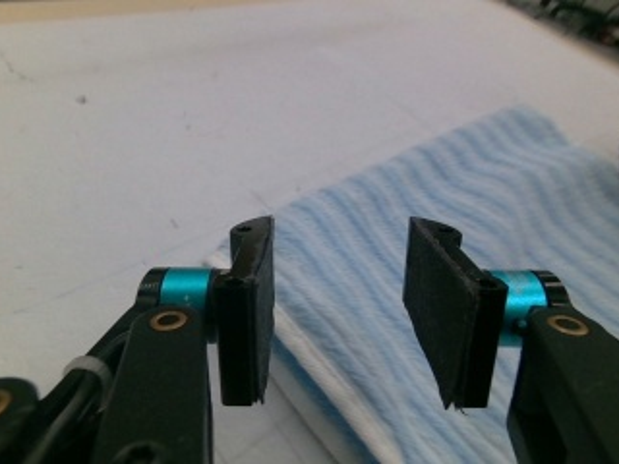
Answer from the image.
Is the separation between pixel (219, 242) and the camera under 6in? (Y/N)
N
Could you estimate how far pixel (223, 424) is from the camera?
Approximately 5in
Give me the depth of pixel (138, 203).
Approximately 7in
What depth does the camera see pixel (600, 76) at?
Approximately 17in
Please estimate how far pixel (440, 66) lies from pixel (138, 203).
Approximately 11in
